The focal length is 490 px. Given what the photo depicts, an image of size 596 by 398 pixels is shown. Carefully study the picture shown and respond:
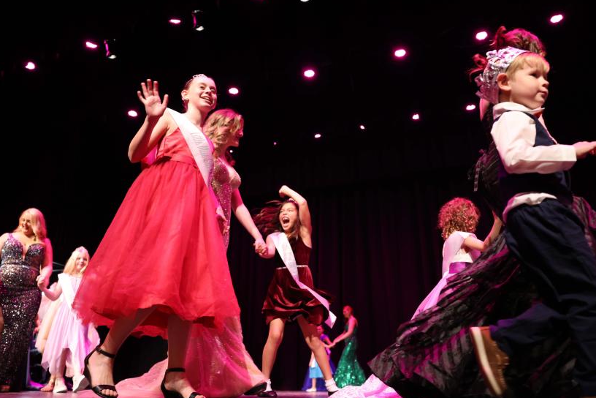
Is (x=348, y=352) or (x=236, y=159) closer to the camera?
(x=348, y=352)

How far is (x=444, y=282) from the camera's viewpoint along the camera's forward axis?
3.27 m

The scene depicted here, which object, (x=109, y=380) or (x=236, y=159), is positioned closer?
(x=109, y=380)

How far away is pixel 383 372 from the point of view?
2.13 meters

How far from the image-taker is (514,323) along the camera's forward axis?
65.4 inches

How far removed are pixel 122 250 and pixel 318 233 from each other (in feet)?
27.5

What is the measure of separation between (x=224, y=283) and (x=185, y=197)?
1.40 feet

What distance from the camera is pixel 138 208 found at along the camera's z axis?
7.15 feet

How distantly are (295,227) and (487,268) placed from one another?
116 inches

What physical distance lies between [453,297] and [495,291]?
18cm

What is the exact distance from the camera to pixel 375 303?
31.2 ft

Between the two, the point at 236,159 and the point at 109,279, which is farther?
the point at 236,159

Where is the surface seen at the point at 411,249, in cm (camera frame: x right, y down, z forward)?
(218, 97, 949)

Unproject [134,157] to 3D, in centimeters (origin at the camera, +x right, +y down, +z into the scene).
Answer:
(-78, -20, 236)

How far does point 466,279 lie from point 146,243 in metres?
1.36

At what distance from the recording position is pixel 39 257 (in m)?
5.24

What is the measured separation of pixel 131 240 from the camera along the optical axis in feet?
6.88

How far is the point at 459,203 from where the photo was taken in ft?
12.1

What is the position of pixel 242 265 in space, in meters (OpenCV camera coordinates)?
(-1.25, 1.48, 11.07)

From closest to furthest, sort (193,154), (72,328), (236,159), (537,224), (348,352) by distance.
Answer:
(537,224) → (193,154) → (72,328) → (348,352) → (236,159)

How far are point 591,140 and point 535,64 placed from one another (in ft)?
23.6

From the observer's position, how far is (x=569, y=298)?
1507 millimetres

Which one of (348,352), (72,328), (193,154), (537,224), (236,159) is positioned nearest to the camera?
(537,224)
